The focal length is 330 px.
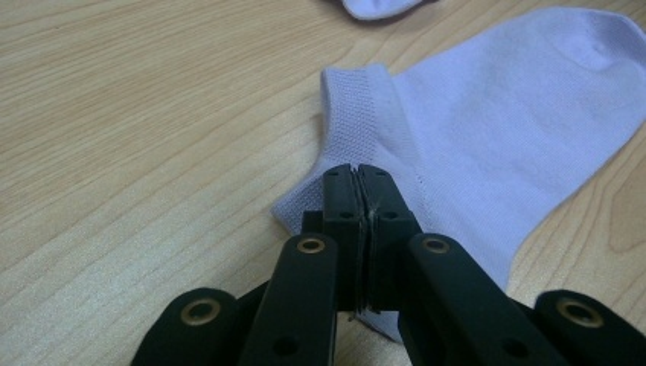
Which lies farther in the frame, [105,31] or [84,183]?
[105,31]

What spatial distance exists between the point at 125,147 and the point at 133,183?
0.016 m

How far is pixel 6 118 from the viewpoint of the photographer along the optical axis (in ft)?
0.384

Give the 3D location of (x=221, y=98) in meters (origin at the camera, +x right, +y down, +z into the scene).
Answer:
(-0.040, -0.034, 0.131)

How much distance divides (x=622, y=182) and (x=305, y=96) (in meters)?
0.133

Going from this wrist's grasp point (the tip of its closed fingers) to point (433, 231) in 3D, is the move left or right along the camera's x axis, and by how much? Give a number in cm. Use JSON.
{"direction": "right", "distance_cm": 2.3}

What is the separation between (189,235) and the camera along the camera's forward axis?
10.5cm

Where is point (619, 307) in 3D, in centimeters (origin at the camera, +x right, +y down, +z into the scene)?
(9.8, 4.1, 10.9)

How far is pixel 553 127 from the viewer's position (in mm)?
139

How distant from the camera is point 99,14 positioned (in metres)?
0.144

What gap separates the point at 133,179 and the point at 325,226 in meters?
0.075

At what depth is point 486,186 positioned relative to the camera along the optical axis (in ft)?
0.404

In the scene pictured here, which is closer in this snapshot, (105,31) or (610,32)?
(105,31)

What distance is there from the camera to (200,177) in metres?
0.114

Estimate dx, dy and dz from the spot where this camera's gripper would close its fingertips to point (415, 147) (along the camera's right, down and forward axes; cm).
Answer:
(2.5, -2.1, 0.9)

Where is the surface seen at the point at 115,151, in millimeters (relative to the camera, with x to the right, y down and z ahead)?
(-73, -11, 115)

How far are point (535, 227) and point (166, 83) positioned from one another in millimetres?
151

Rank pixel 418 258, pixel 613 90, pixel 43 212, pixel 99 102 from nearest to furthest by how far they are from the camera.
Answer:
pixel 418 258 < pixel 43 212 < pixel 99 102 < pixel 613 90

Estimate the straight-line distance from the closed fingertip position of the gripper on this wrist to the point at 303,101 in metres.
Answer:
0.049

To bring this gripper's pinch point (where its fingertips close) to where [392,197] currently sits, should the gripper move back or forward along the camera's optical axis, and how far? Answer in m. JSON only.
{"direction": "back", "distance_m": 0.031}

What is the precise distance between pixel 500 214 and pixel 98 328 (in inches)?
5.22

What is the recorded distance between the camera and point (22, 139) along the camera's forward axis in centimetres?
11.4

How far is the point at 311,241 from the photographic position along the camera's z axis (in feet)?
0.235

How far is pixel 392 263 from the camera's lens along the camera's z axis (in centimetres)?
7.6

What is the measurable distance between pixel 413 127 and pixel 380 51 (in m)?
0.046

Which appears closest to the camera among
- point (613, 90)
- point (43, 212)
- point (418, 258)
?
point (418, 258)
